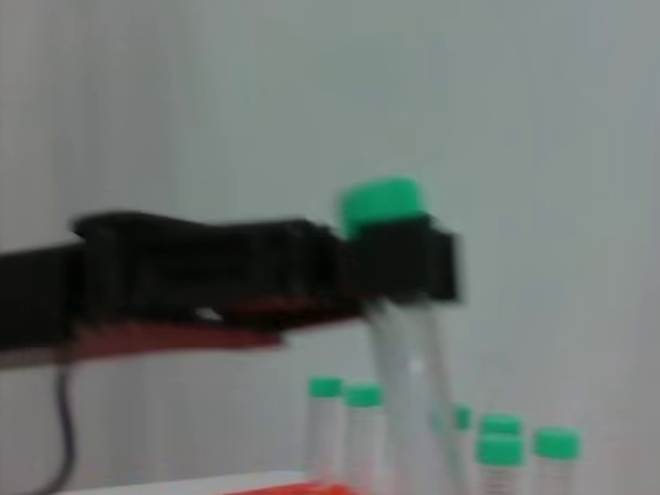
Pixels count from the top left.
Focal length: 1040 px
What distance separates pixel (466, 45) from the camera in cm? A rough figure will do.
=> Close to 73 centimeters.
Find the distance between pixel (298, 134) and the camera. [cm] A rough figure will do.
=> 88 centimeters, roughly.
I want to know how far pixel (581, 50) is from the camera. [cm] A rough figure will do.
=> Close to 65 centimeters.
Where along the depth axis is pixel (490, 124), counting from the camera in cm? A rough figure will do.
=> Somewhere near 71 centimeters.
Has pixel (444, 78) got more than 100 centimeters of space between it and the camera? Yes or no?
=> no
